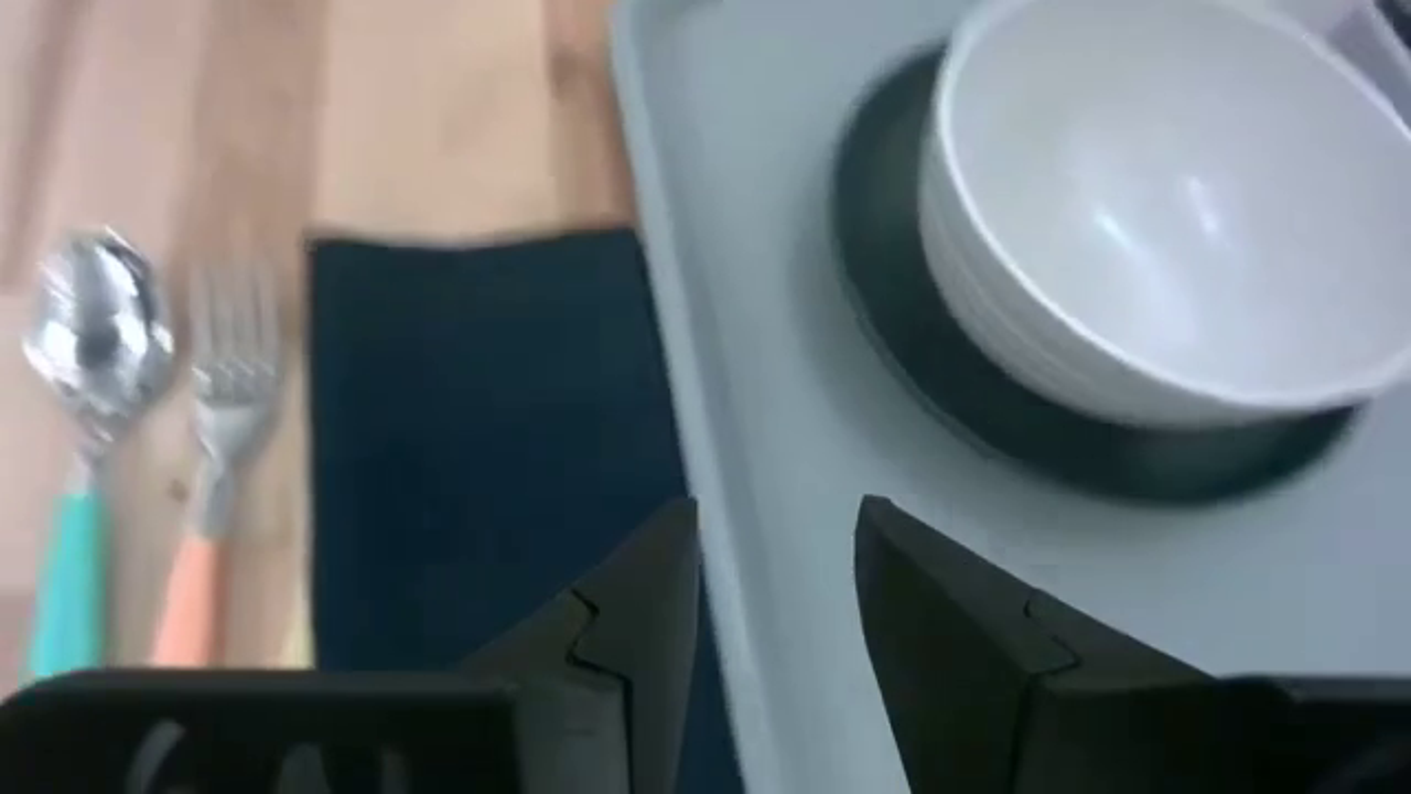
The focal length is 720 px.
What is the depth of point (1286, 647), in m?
0.236
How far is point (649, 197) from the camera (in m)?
0.253
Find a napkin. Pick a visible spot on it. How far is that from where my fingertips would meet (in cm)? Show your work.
Where the fingertips would meet: pixel (781, 523), depth ≈ 10.9 cm
Napkin: pixel (464, 440), depth ≈ 22.4 cm
Ahead = object depth - fingertip depth = 22.4 - 10.9 = 11.5 cm
Right of the fingertips ≈ -8.7 cm
Down from the fingertips ≈ -0.6 cm
Distance = sqrt(ahead^2 + right^2 + down^2) = sqrt(11.5^2 + (-8.7)^2 + (-0.6)^2) = 14.4 cm
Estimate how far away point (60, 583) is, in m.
0.195
